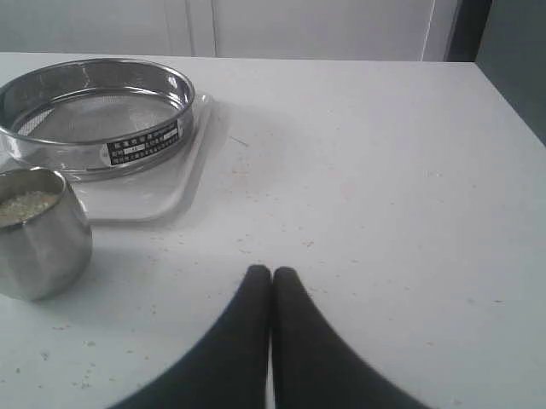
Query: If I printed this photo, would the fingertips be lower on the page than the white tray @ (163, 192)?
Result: yes
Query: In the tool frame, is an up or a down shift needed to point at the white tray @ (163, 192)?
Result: down
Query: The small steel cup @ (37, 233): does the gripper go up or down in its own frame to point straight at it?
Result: down
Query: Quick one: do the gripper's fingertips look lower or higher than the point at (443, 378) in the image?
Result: higher
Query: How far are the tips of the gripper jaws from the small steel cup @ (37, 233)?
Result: 21.7 cm
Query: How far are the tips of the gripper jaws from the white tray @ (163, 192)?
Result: 31.4 cm
